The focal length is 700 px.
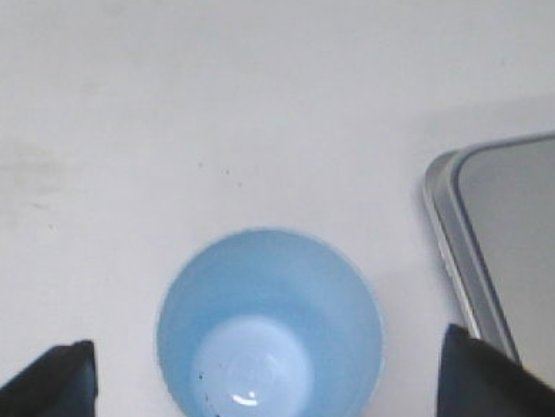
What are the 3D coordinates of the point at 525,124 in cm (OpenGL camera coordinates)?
(12.9, 4.3, -36.7)

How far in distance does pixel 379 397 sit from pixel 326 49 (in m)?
0.183

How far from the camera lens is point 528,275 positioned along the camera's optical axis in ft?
0.949

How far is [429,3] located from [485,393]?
33.3cm

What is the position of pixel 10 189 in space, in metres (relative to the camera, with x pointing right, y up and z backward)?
(-0.123, 0.008, -0.322)

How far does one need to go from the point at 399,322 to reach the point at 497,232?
0.060 metres

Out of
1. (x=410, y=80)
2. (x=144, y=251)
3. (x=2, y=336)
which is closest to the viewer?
(x=2, y=336)

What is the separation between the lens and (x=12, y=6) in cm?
36.5

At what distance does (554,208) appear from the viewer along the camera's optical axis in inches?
11.93

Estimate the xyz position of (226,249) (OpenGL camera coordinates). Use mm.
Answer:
(-18, -15, -250)

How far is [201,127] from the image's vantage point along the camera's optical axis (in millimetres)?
347

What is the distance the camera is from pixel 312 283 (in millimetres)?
268

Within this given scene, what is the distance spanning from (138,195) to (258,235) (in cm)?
9.9

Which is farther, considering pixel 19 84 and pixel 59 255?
pixel 19 84

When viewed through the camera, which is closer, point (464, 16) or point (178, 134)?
point (178, 134)

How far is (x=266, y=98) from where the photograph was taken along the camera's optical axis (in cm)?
35.8

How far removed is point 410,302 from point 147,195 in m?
0.132

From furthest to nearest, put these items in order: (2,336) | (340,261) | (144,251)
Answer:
(144,251) > (2,336) > (340,261)

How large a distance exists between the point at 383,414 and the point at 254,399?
56 millimetres

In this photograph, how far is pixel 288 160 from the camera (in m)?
0.345

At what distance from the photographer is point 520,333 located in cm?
27.9

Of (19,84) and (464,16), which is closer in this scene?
(19,84)

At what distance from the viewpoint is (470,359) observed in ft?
0.349
